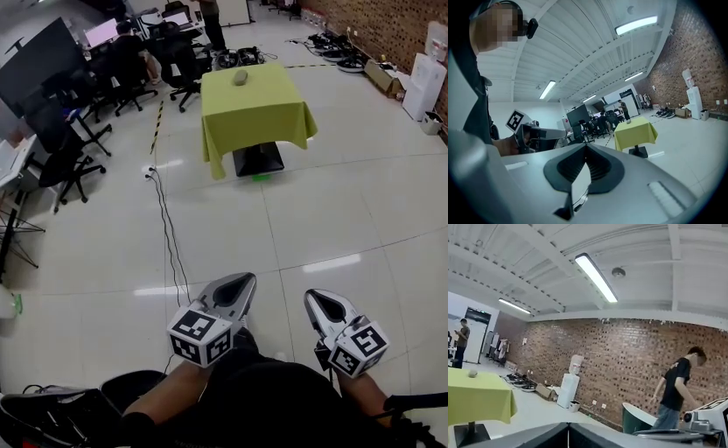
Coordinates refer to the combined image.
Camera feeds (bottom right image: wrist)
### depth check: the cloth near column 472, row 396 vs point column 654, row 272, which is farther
Point column 654, row 272 is the more distant one.

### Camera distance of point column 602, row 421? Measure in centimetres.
226.4 centimetres, roughly.

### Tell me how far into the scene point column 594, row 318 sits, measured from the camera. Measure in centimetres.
Roughly 337.7 centimetres from the viewpoint.

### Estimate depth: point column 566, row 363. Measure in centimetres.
Approximately 334.8 centimetres.

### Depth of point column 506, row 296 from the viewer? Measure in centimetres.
391.4 centimetres from the camera.

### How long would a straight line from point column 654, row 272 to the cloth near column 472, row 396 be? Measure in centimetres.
It's about 288.4 centimetres.

